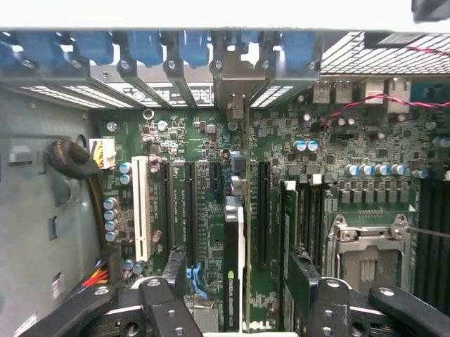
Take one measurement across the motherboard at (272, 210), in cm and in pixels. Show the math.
Actual span ~ 27.1 cm
Opposite edges: (107, 232), (419, 192)
Apparent span = sqrt((419 - 107)**2 + (232 - 192)**2) = 315 px
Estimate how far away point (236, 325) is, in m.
0.18
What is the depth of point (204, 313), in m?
0.24
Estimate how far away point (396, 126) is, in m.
0.23
